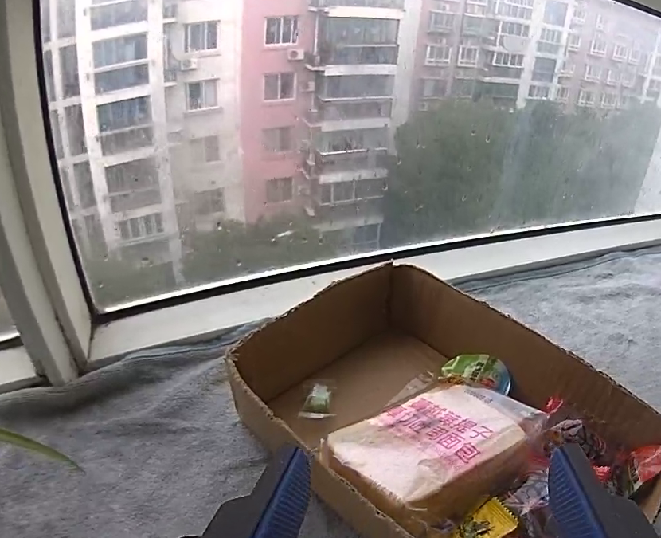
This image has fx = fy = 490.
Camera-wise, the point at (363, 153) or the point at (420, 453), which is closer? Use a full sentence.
When the point at (363, 153) and the point at (420, 453) are compared by distance to the camera, the closer is the point at (420, 453).
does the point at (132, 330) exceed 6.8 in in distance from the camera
Yep
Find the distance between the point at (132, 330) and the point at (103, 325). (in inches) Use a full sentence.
A straight line from the point at (132, 330) to the point at (103, 325) would be 1.1 in long.
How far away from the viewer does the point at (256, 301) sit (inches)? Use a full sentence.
The z-distance from the camera to the point at (256, 301) is 16.5 in.
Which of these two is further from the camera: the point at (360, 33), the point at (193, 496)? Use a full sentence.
Of the point at (360, 33) and the point at (193, 496), the one sitting further away is the point at (360, 33).
